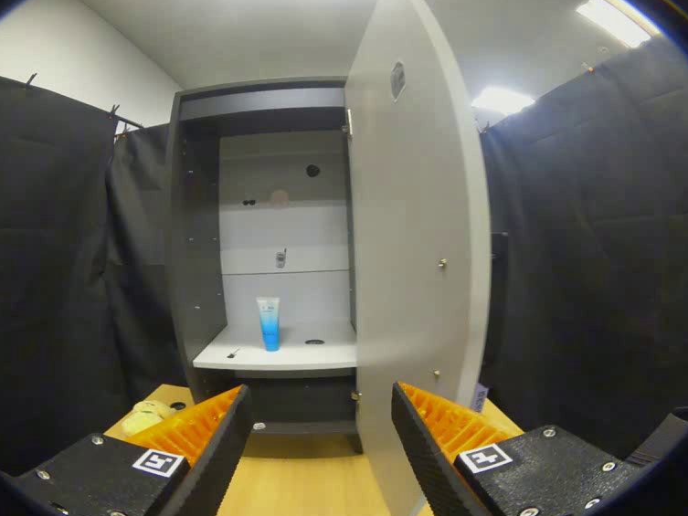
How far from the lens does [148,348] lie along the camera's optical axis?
96.4cm

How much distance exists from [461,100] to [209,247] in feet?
2.165

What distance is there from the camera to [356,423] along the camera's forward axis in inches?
21.39

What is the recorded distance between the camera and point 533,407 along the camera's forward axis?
84.2cm

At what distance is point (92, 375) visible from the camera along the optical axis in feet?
2.495

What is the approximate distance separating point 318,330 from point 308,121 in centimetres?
57.8

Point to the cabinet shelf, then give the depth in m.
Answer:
(281, 353), 0.572 m

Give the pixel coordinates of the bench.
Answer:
(310, 499)

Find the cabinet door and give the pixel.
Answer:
(418, 269)

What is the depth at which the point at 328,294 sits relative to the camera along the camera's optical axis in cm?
79.2

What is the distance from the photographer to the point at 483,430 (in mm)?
86

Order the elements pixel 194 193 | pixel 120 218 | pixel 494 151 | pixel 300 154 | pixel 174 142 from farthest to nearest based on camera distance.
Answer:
pixel 494 151, pixel 120 218, pixel 300 154, pixel 194 193, pixel 174 142

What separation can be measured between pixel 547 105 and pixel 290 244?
1.121 m

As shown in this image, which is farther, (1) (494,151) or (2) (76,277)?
(1) (494,151)

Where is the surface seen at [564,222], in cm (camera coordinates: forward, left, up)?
(83.1, -77.1, 14.5)

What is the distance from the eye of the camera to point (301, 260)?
2.565 ft

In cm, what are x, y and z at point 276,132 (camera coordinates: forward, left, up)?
(75.0, 18.2, 40.0)

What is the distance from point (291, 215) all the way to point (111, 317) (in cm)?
91.5

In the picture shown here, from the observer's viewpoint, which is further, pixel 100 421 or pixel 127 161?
pixel 127 161

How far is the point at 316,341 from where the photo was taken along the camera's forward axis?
25.20 inches
